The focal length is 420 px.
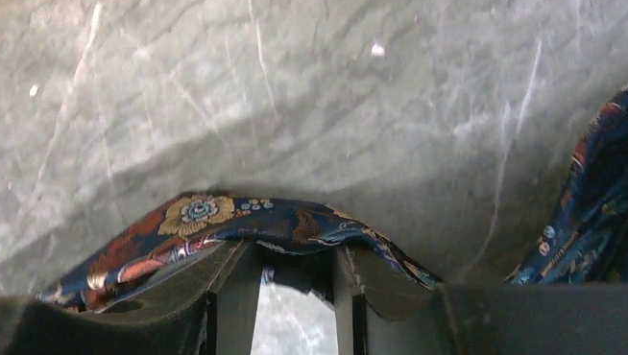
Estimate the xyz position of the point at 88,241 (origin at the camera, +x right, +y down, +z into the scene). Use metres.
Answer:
(-0.102, 0.029, 0.187)

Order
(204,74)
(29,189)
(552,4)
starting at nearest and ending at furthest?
1. (552,4)
2. (204,74)
3. (29,189)

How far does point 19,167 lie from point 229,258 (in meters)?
0.132

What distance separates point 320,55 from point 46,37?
10.3 cm

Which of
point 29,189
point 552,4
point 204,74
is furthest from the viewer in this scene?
point 29,189

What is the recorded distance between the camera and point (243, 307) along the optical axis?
0.108m

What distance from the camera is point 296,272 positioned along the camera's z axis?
15.0 centimetres

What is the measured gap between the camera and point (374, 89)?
146 mm

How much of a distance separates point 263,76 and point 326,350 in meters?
0.127

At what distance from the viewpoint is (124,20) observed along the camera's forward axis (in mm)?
148

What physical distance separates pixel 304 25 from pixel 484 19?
0.058 metres

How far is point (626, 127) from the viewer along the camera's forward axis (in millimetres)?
128

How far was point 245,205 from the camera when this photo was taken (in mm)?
152

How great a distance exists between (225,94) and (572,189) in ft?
0.405

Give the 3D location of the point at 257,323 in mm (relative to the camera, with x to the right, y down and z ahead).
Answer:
(-26, 68, 193)

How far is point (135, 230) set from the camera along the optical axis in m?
0.156

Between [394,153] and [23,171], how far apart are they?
157mm

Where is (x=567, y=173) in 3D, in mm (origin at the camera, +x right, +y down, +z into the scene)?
(91, -2, 148)

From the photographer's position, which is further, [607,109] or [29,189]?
[29,189]

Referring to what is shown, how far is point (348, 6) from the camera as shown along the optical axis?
0.137m

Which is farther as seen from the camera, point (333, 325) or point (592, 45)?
point (333, 325)

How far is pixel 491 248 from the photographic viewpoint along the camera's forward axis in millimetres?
163
